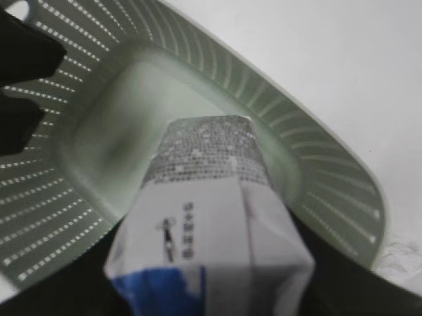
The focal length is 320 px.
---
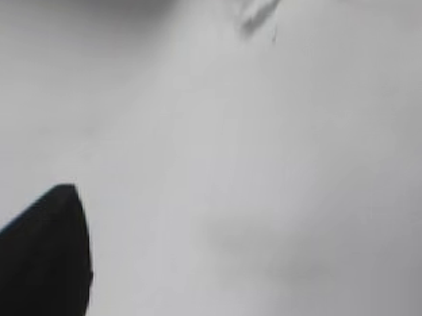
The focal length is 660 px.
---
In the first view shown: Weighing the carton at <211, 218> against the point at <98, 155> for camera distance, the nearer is the carton at <211, 218>.
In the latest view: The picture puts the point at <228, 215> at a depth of 34.8 centimetres.
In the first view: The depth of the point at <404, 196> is 28.6 centimetres.
